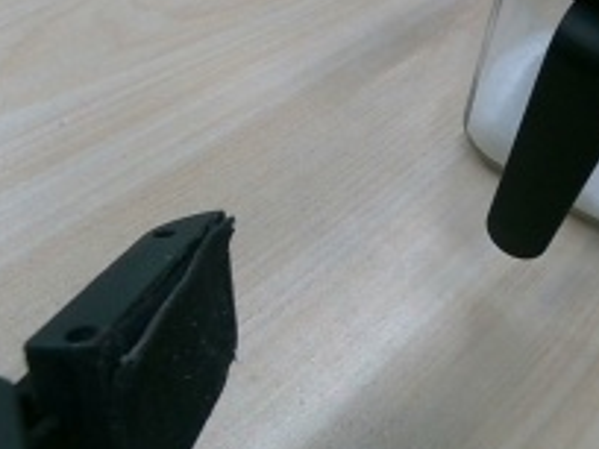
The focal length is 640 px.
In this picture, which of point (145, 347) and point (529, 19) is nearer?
point (145, 347)

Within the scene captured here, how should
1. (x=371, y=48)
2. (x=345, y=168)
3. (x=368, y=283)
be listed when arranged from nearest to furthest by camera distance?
1. (x=368, y=283)
2. (x=345, y=168)
3. (x=371, y=48)

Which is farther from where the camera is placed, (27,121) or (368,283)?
(27,121)

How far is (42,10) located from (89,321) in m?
0.18

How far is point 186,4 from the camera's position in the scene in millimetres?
225

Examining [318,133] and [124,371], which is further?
[318,133]

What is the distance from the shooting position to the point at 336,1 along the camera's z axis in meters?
0.23

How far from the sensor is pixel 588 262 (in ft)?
0.53

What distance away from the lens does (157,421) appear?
0.08 m

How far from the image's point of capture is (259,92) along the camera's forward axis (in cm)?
20.0

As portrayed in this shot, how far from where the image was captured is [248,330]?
0.15m

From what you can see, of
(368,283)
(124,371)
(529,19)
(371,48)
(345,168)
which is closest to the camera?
(124,371)

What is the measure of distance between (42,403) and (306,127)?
13.3cm

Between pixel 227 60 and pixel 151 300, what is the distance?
14.5cm

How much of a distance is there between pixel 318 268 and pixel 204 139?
54 mm

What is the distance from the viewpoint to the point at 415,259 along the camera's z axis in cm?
16.3

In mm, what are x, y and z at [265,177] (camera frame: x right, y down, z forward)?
(-8, -13, 180)

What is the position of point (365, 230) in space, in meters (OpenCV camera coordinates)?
(0.018, 0.002, 0.169)

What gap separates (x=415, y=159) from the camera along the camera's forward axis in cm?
18.3

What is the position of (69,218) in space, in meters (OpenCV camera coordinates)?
(-0.056, -0.002, 0.172)

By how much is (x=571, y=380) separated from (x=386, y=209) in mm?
65

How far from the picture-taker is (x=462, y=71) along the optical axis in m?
0.21
